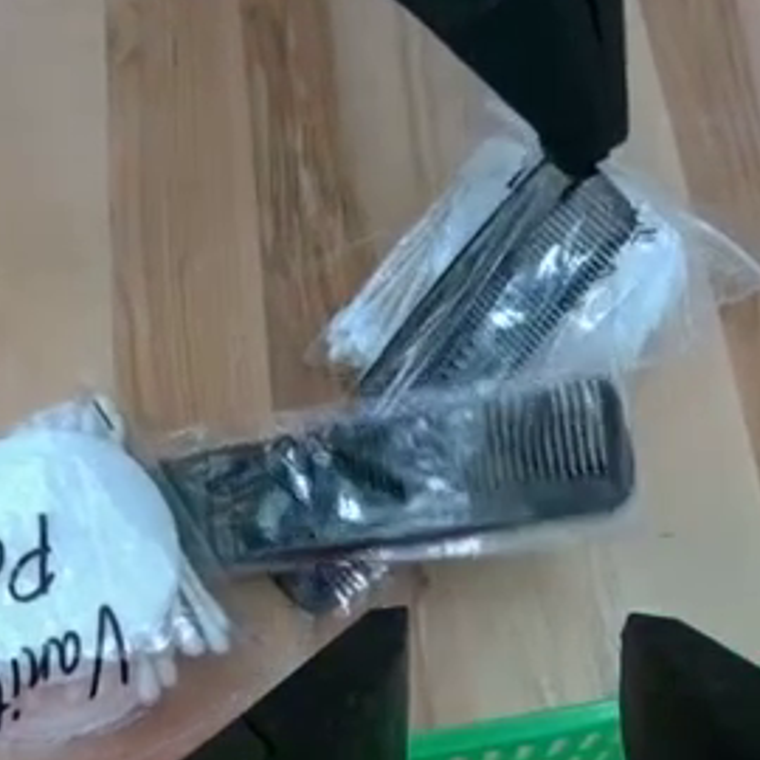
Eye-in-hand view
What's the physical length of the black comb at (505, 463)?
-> 5 inches.
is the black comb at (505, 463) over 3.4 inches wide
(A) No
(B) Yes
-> (A) No
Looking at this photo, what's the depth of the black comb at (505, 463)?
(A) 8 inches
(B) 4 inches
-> (A) 8 inches
